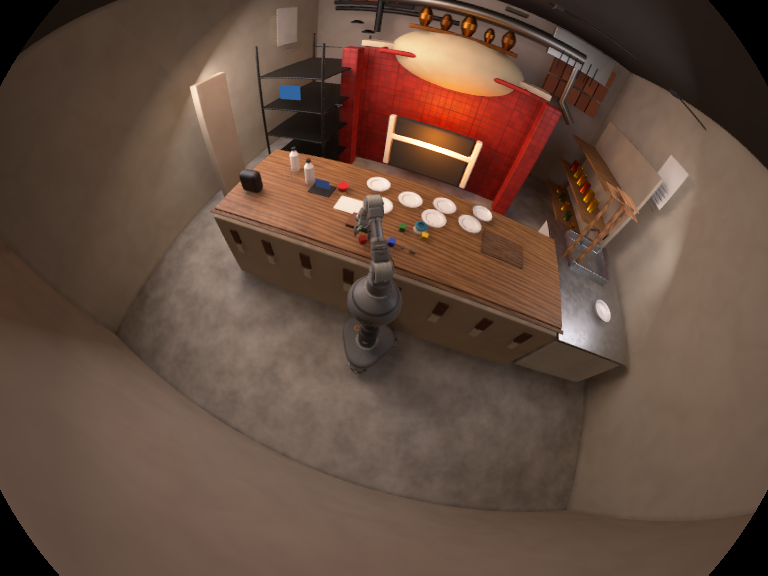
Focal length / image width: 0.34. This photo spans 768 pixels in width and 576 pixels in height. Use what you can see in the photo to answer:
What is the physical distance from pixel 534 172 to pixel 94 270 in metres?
7.509

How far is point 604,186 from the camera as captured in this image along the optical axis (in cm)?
204.8

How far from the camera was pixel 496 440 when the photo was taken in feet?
7.025

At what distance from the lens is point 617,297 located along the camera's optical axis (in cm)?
224.7

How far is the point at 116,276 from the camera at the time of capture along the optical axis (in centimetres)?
195.1

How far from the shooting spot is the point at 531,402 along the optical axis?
2.367 m

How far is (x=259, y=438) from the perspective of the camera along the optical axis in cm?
191.4

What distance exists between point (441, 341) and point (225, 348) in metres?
2.200

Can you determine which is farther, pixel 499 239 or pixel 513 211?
pixel 513 211

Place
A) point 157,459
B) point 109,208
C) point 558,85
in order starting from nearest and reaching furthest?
point 157,459, point 109,208, point 558,85

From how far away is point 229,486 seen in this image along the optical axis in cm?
77.7

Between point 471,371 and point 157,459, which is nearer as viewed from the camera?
point 157,459

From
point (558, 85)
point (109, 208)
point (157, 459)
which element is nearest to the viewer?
point (157, 459)

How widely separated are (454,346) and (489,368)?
1.604ft

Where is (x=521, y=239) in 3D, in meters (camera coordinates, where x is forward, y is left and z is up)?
(2.210, -1.300, 0.458)

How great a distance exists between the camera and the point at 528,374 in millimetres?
2532

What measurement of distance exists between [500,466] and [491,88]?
4.244 m

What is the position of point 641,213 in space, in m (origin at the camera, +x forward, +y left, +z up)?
(2.135, -3.378, 0.977)

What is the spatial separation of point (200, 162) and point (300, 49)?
9.718ft

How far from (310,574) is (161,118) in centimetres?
389.6

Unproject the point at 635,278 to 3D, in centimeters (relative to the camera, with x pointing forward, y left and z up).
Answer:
(214.2, -307.3, 11.6)

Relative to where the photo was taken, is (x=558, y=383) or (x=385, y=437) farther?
(x=558, y=383)

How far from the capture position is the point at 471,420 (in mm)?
2236
